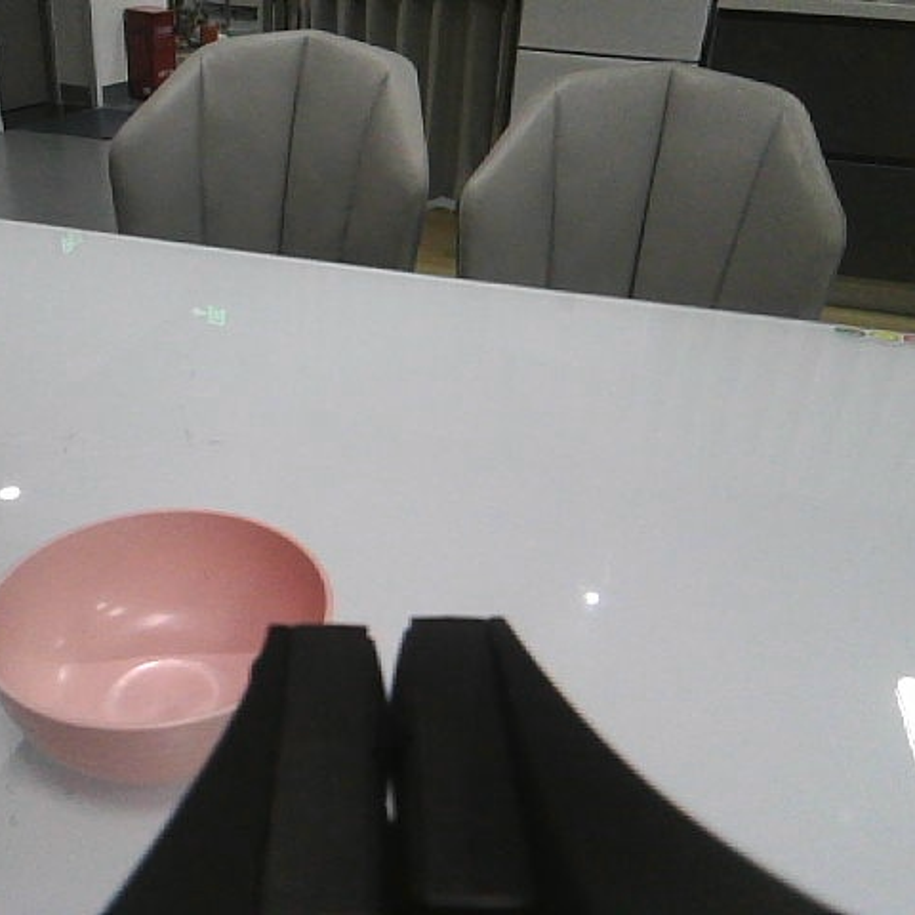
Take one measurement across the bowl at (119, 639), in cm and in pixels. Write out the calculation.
Actual span ≈ 13.0 cm
Edge pixels: (39, 746), (235, 515)
Span in the image = √((235 − 39)² + (746 − 515)²) = 303 px
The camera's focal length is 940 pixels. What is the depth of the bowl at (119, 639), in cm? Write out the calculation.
Distance = focal length × actual span ÷ span in the image = 940 × 13.0 ÷ 303 = 40.3 cm
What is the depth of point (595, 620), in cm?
46.9
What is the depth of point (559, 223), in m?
1.289
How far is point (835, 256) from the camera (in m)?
1.121
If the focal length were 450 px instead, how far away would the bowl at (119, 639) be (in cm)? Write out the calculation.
Distance = focal length × actual span ÷ span in the image = 450 × 13.0 ÷ 303 = 19.3 cm
